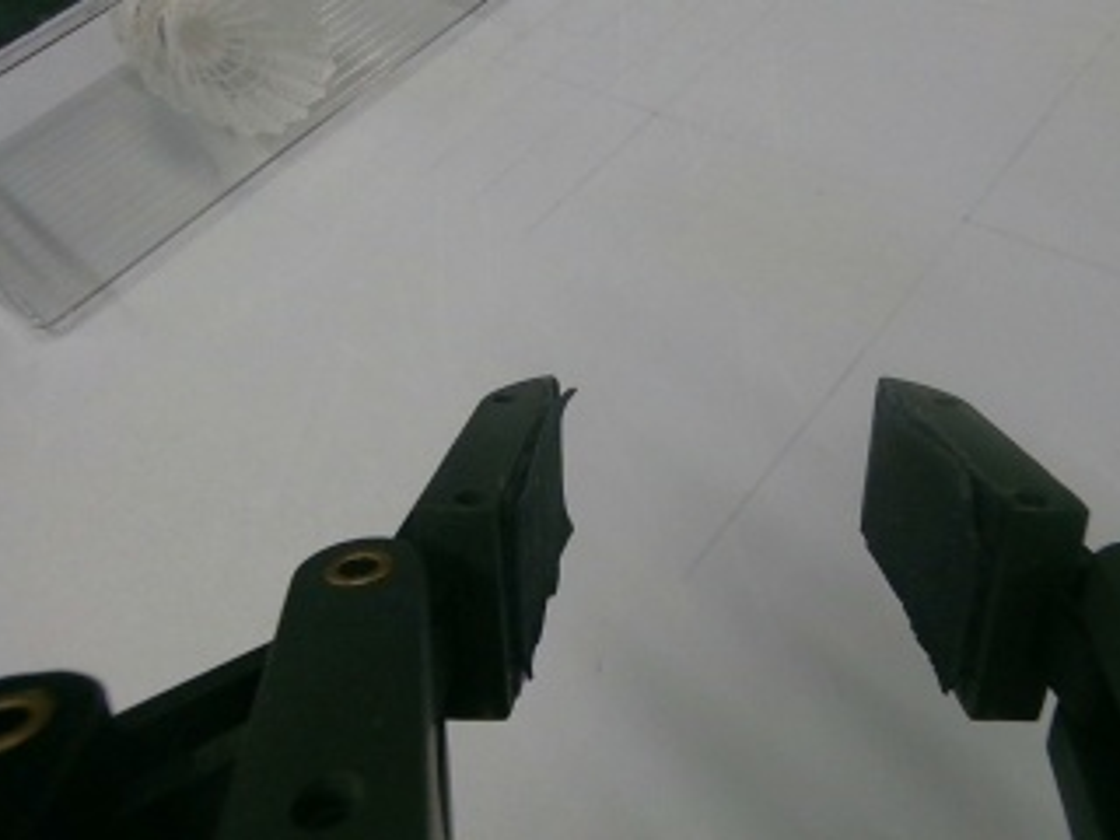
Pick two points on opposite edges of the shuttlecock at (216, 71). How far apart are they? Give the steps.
Actual size ~ 8.0 cm
Edges: (138, 71), (334, 71)
Size in pixels = 334 - 138 = 196 px
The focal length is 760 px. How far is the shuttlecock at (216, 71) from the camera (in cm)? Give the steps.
Distance = focal length * actual size / size in pixels = 760 * 8.0 / 196 = 31.0 cm
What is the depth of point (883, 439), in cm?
9.8
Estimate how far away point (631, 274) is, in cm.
23.7
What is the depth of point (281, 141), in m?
0.315
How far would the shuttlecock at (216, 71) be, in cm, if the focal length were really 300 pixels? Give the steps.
Distance = focal length * actual size / size in pixels = 300 * 8.0 / 196 = 12.2 cm
